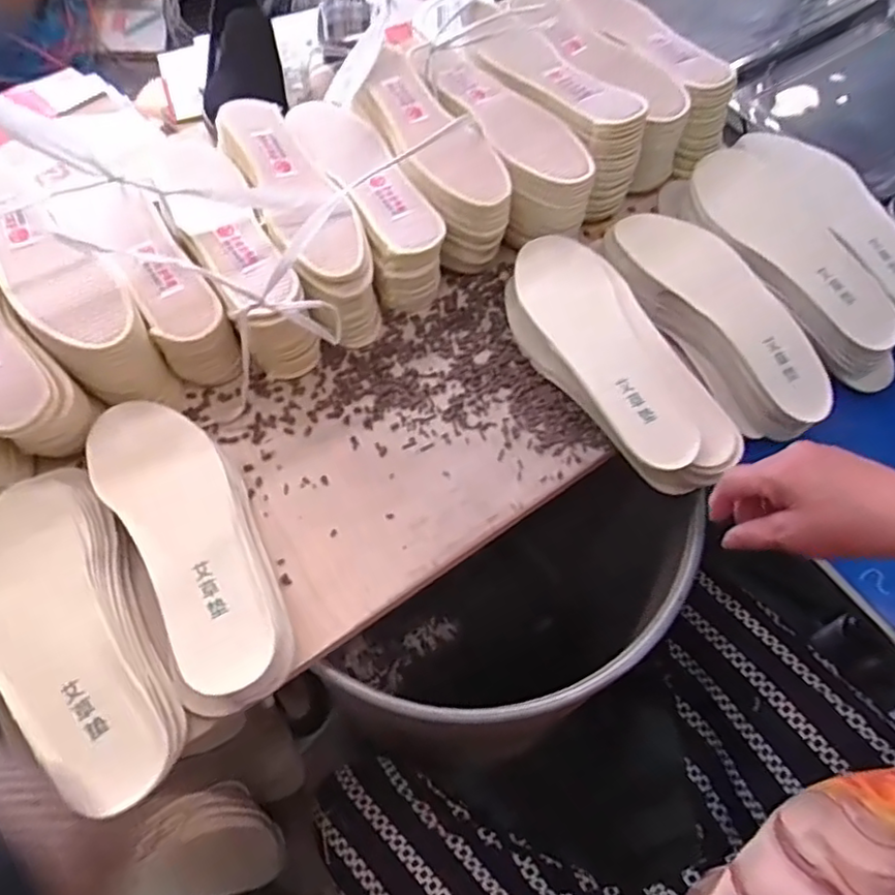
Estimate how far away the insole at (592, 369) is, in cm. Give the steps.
Opposite edges: (520, 249), (689, 466)
True span ≈ 23.4 cm
Apparent span = √((689 − 520)² + (466 − 249)²) = 275 px
Focal length ≈ 650 px
Depth = focal length × true span / apparent span = 650 × 23.4 / 275 = 55.3 cm
